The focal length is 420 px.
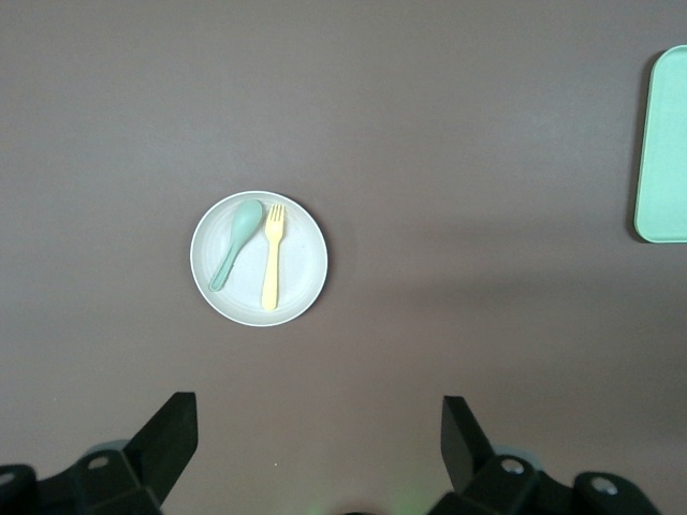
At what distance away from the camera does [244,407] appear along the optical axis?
26.26 inches

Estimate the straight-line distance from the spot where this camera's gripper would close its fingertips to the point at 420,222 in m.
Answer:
0.476

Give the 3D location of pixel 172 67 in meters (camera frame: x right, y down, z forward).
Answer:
(-0.245, -0.274, 0.579)

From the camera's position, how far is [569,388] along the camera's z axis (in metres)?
0.648

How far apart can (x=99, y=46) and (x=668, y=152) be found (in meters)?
0.808

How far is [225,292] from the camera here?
631mm

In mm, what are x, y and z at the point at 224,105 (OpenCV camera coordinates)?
(-173, -222, 587)

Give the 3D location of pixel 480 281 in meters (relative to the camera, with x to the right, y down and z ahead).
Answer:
(0.200, 0.029, 0.622)

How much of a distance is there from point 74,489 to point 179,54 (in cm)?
61.3

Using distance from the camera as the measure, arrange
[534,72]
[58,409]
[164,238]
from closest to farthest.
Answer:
[534,72]
[164,238]
[58,409]

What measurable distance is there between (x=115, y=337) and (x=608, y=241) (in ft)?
2.512

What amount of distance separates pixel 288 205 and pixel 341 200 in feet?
0.256

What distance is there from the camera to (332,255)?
2.040 ft

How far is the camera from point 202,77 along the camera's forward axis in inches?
22.87

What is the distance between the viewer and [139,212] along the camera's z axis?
617mm

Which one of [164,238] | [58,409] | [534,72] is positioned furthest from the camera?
[58,409]

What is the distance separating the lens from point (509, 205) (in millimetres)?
602

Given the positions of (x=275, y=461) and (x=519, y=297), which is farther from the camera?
(x=275, y=461)

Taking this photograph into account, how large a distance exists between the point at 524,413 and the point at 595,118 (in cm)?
45.4

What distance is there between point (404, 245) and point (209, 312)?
1.033 feet

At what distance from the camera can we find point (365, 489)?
687 mm

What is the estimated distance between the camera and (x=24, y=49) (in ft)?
1.899

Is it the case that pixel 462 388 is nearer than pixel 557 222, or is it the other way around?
pixel 557 222

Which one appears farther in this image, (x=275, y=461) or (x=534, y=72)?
(x=275, y=461)

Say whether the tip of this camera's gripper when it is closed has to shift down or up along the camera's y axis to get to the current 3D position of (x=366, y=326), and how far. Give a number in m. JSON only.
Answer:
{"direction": "down", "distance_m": 0.037}

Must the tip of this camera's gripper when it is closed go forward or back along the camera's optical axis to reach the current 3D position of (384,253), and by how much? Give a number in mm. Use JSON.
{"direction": "forward", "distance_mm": 455}

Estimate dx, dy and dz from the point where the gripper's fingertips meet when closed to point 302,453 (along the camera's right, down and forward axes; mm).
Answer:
(-63, 251, 514)
